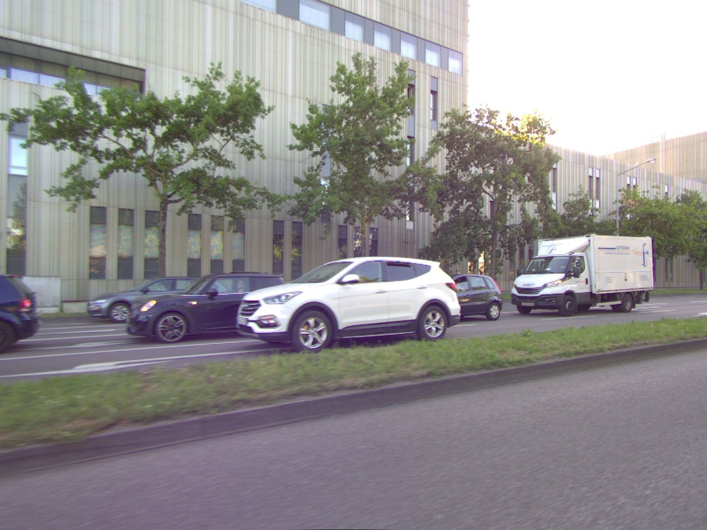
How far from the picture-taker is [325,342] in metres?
7.89

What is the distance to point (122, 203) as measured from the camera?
23031 millimetres

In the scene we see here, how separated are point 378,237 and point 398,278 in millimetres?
23663

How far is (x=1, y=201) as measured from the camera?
20378mm

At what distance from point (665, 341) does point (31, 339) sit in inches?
480

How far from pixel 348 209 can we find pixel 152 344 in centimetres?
1949

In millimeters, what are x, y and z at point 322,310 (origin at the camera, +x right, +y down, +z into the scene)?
(-537, 751, 7408)

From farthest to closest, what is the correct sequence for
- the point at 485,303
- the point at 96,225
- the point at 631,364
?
the point at 96,225 → the point at 485,303 → the point at 631,364

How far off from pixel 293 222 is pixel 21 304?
20945mm

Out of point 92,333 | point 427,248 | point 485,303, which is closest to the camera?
point 92,333

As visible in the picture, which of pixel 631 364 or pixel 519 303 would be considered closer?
pixel 631 364

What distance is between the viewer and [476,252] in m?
31.6

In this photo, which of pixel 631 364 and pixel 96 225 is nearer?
pixel 631 364

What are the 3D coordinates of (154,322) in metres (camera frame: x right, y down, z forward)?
(-4.02, 1.11, 8.72)

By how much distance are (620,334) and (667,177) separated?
195ft

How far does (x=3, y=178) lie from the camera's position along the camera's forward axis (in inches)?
805

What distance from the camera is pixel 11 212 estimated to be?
67.8ft

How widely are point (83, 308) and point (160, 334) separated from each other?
890 centimetres

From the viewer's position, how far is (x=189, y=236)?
2508 centimetres

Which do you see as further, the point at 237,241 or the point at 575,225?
the point at 575,225

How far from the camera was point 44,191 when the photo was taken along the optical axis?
69.8ft

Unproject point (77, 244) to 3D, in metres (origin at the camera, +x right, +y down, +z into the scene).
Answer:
(-14.09, -1.03, 22.01)

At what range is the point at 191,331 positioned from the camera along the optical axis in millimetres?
9939
